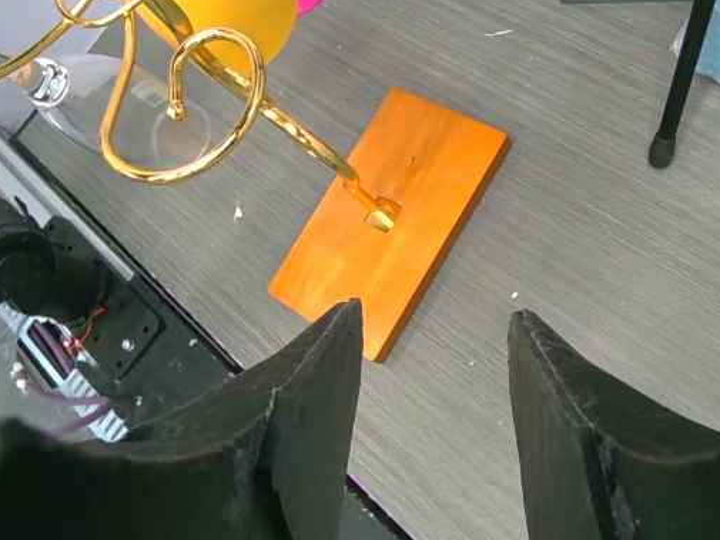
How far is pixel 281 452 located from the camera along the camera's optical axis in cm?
7.9

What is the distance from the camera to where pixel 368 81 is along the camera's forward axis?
58.0 cm

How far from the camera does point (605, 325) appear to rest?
17.17 inches

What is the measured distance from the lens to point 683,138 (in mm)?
445

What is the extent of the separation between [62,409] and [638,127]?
1.895ft

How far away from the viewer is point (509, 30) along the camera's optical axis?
532 millimetres

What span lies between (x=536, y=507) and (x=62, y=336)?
2.088ft

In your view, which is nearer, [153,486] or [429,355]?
[153,486]

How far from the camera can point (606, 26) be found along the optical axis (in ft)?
1.621

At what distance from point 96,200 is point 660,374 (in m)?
0.575

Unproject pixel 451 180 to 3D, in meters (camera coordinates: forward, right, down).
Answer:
(0.497, 0.076, -0.073)

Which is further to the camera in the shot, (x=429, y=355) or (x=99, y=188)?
(x=99, y=188)

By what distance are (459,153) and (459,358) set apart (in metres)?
0.167

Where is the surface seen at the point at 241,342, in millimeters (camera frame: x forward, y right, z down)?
(562, -101, 63)

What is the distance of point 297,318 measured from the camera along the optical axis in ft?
1.792

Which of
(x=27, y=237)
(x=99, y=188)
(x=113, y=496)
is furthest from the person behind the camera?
(x=99, y=188)

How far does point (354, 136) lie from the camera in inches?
22.47

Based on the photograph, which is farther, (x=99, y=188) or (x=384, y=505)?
(x=99, y=188)

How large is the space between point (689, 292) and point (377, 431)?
0.846 feet

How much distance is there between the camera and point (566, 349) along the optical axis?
0.359ft

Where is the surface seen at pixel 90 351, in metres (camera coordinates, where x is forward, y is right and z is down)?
(0.622, -0.251, 0.076)

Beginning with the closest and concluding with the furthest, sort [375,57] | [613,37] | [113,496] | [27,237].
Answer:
[113,496]
[613,37]
[27,237]
[375,57]

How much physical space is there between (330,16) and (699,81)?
14.10 inches
